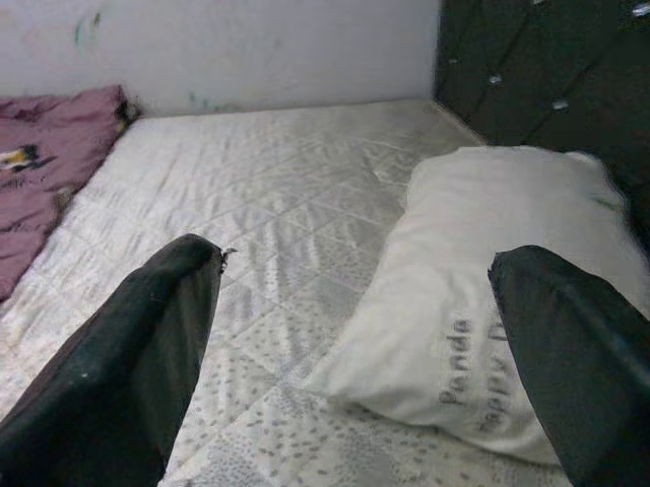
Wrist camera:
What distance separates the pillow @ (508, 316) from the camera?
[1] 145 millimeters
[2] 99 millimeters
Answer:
[2]
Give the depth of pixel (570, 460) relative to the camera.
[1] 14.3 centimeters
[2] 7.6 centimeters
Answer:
[2]
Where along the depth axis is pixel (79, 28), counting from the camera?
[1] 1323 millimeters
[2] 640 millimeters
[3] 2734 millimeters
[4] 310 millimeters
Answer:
[1]
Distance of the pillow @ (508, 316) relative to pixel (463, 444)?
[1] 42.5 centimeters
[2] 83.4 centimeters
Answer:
[1]
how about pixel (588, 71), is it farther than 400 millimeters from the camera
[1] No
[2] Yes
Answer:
[2]
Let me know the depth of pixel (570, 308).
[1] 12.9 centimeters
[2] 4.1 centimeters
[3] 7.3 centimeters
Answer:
[3]
